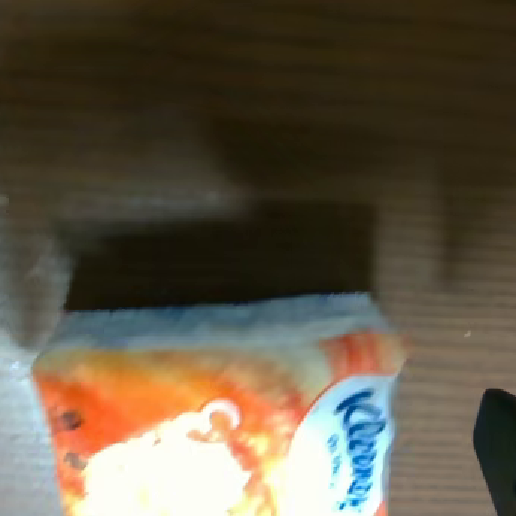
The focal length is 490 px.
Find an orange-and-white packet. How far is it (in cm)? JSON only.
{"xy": [218, 403], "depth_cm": 9.4}
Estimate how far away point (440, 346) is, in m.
0.126
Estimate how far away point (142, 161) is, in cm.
10.3
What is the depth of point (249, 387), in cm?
9.4
